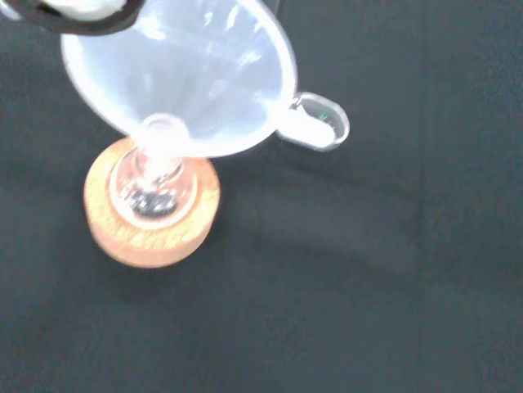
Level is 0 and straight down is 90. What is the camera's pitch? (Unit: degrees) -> around 61°
